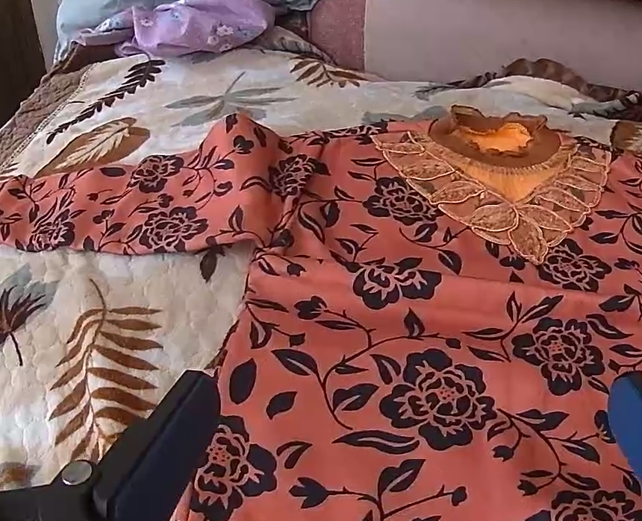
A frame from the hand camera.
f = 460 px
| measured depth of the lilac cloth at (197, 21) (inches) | 24 |
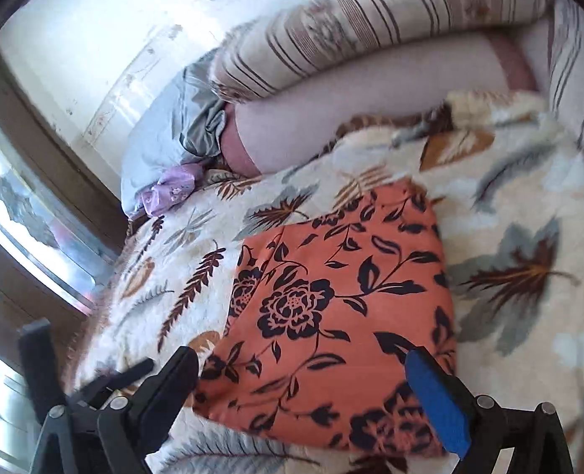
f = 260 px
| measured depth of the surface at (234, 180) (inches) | 26 |
